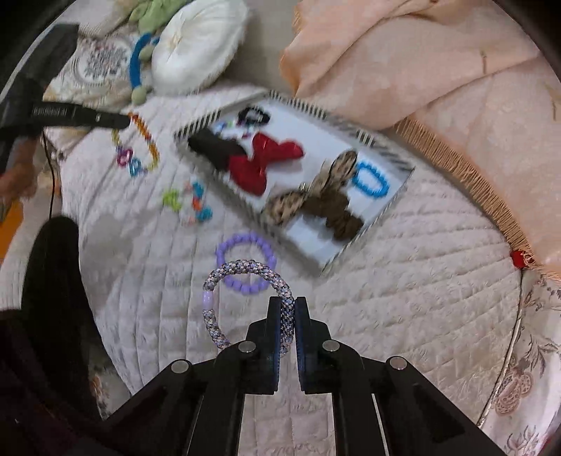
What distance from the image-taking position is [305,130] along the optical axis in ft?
1.139

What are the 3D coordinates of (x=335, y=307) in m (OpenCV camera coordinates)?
(0.054, 0.060, 0.213)

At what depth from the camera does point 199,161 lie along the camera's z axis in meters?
0.268

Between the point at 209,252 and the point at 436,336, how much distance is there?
0.286m

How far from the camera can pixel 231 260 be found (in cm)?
23.3

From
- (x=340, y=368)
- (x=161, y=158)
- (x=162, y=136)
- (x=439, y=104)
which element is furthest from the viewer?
(x=162, y=136)

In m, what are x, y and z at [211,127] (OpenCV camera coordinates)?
(-0.133, -0.226, 0.344)

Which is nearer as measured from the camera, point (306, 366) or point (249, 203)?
point (306, 366)

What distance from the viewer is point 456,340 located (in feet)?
0.617

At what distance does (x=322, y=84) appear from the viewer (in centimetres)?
36.6

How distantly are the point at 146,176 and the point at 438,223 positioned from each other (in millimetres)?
475

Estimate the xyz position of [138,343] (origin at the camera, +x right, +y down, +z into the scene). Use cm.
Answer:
(-15.7, 10.4, 18.2)

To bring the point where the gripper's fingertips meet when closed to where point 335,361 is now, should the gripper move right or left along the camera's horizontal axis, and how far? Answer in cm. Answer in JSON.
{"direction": "right", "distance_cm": 1.8}

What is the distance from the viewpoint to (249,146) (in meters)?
0.323

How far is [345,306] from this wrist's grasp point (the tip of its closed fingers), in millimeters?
108

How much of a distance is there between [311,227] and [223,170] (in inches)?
5.80

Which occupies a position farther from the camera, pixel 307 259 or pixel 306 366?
pixel 307 259

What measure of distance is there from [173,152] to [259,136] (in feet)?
0.560

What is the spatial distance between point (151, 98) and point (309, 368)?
0.818m

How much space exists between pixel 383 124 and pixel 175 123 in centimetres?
43.8

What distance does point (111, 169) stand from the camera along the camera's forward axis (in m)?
0.312

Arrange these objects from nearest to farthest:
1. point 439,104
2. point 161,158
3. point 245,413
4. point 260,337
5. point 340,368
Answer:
point 340,368, point 260,337, point 245,413, point 439,104, point 161,158

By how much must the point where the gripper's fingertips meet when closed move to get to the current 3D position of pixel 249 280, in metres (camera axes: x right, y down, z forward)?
(-0.035, -0.004, 0.093)

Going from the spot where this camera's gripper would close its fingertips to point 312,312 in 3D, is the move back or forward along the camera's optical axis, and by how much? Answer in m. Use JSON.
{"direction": "forward", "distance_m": 0.081}

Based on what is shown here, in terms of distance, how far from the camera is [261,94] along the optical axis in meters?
0.360

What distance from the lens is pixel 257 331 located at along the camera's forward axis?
0.088m
